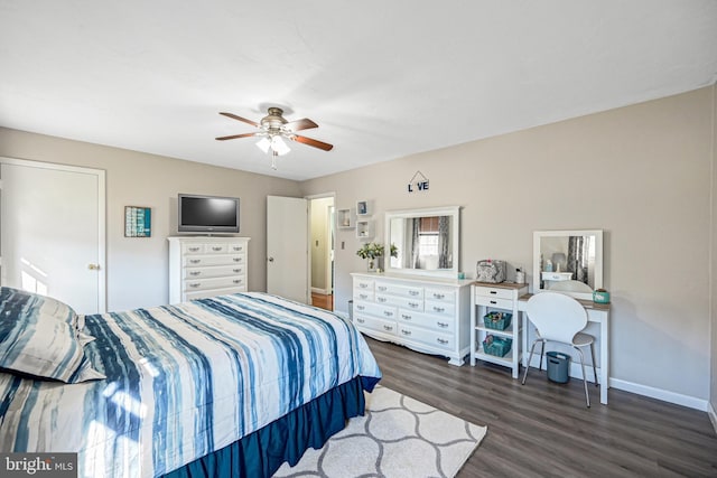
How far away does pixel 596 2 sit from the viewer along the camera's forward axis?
1463mm

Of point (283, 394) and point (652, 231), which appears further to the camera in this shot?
point (652, 231)

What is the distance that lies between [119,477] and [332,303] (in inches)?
188

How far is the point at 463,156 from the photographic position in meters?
3.56

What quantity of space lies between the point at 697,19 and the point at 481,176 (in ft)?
6.39

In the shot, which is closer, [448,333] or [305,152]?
[448,333]

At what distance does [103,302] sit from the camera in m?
3.58

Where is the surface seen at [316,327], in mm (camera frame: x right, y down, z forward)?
(-281, 592, 2010)

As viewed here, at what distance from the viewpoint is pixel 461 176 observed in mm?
3590

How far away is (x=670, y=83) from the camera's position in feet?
7.20

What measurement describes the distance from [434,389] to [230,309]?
1.87 meters

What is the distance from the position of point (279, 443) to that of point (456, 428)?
119 cm

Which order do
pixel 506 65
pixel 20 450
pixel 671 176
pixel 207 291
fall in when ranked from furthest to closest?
pixel 207 291
pixel 671 176
pixel 506 65
pixel 20 450

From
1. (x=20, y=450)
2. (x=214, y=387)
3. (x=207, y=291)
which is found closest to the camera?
(x=20, y=450)

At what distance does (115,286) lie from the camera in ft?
12.0

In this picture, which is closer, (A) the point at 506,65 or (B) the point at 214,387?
(B) the point at 214,387

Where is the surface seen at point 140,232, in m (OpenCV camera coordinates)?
(-2.79, -0.09, 3.85)

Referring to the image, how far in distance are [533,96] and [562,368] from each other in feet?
7.73

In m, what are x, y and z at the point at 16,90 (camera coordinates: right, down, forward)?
(-2.60, -1.13, 2.29)

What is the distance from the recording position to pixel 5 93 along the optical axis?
2342 millimetres

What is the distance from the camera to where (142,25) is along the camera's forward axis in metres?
1.61

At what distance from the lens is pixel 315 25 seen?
162 cm

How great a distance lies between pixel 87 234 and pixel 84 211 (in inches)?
10.7
